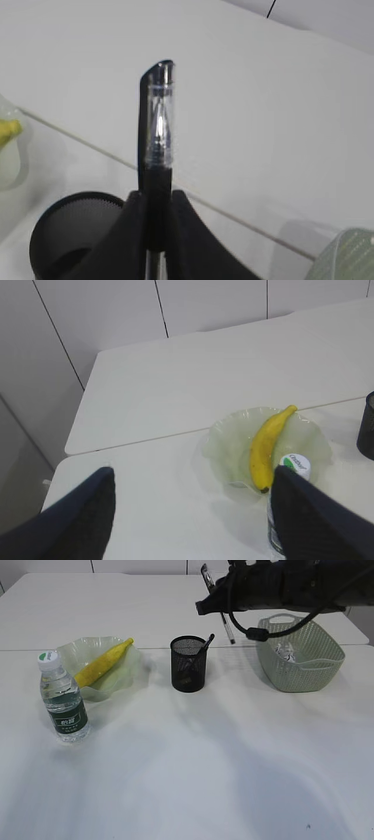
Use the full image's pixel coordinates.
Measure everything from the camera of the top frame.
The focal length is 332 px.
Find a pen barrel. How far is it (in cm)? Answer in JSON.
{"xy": [158, 127], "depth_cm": 10.9}
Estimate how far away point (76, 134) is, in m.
0.446
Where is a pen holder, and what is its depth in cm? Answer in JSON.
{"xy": [75, 242], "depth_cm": 30.2}
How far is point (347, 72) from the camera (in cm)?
69.3
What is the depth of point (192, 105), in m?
0.533
